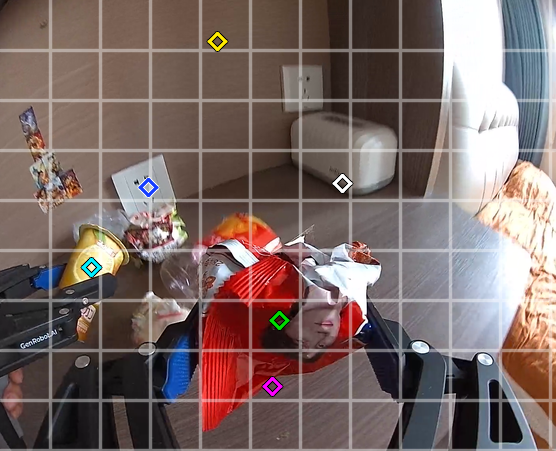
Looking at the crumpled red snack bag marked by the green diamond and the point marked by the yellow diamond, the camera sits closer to the crumpled red snack bag marked by the green diamond.
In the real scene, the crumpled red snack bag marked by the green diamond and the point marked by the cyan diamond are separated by 15.9 cm, point to point.
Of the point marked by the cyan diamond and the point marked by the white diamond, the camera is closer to the point marked by the cyan diamond.
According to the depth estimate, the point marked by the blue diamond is 32.6 cm from the camera.
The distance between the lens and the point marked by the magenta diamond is 14.6 cm.
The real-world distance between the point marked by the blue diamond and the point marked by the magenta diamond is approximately 31.5 cm.
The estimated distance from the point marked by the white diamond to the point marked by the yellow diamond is 28.5 cm.
